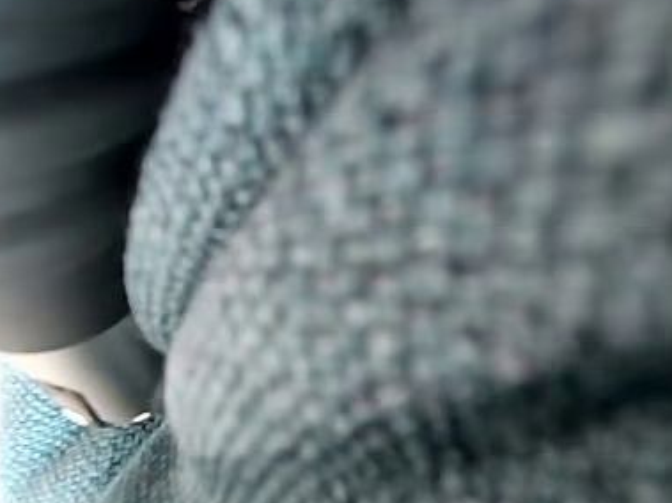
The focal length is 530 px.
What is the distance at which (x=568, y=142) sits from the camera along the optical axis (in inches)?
1.88

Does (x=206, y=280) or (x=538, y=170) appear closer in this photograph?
(x=538, y=170)

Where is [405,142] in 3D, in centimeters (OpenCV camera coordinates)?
(0.7, -1.1, 5.4)

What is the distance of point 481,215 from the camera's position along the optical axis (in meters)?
0.052

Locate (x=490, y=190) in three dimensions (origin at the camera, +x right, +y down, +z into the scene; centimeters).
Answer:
(1.5, -0.6, 5.1)

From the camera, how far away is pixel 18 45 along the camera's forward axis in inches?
2.15

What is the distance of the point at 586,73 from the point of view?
0.151ft

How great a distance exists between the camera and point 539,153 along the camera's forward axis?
4.9 cm

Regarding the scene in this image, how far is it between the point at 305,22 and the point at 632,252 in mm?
38

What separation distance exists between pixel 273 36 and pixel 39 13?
2.4 centimetres

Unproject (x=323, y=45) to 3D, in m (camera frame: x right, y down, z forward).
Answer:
(-0.001, -0.022, 0.056)

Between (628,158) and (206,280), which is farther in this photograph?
(206,280)

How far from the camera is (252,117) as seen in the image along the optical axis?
2.45 inches

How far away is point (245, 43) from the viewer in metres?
0.060

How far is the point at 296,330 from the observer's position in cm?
6.4

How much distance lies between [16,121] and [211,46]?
2.8 centimetres

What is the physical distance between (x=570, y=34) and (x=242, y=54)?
0.034 m

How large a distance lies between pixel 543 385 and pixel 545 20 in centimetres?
3.3

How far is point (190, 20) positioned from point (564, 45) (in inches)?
1.82

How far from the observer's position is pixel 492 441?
0.179 feet
